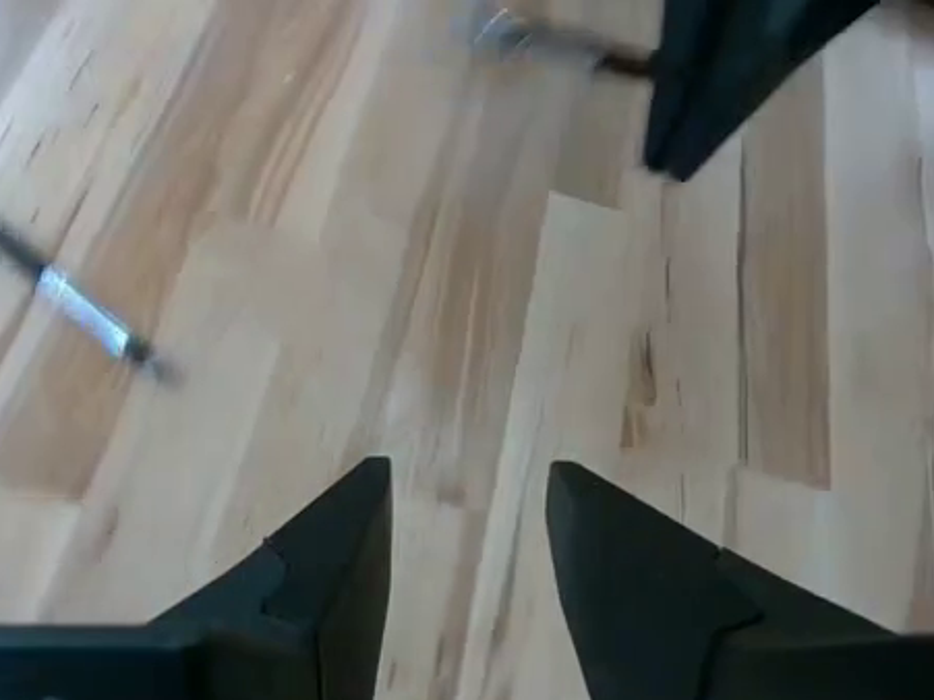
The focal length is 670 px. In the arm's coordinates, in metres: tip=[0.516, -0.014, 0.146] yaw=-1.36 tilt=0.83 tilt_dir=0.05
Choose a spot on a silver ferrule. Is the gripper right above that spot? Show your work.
Silver ferrule: pixel (54, 288)
Spot straight below the gripper: (389, 606)
Offset right in the image ~ -0.124 m
Offset up in the image ~ 0.104 m
Image right, in the arm's axes = (cos(yaw), sin(yaw)) = (cos(-1.36), sin(-1.36)) = (0.209, -0.978)
Image up, in the arm's axes = (-sin(yaw), cos(yaw)) = (0.978, 0.209)
Move = offset right * image right + offset up * image up = -0.124 * (0.209, -0.978) + 0.104 * (0.978, 0.209) = (0.076, 0.143) m
Goal = tip + move = (0.516, -0.014) + (0.076, 0.143) = (0.592, 0.129) m
Length of the move = sqrt(0.076**2 + 0.143**2) = 0.162 m
Lined up (within 0.02 m)? 0.162 >= 0.02, so no
